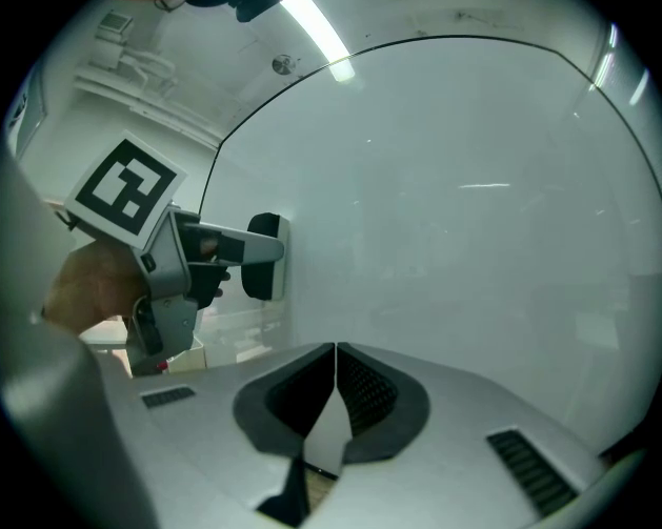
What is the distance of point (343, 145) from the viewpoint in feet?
0.582

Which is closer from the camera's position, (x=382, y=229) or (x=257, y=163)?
(x=382, y=229)

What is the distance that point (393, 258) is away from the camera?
13.6 centimetres

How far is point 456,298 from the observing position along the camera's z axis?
0.107 m

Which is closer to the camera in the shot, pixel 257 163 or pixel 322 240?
pixel 322 240

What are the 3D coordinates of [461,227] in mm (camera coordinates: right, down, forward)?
(110, -31, 110)

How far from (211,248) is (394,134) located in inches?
8.79

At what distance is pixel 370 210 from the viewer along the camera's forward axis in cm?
15.1

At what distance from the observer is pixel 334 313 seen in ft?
0.514

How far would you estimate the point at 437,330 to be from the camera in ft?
0.362

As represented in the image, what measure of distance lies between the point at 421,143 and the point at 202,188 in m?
2.367

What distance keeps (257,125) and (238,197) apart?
0.778ft

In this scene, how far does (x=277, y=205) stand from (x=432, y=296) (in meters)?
0.223

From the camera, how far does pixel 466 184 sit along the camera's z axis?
0.356 ft

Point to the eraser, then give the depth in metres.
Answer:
[263,283], 0.178 metres

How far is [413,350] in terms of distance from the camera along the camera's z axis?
0.384 feet

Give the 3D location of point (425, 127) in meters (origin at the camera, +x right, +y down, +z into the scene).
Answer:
(0.106, -0.153, 0.129)

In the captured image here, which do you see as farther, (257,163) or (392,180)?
(257,163)
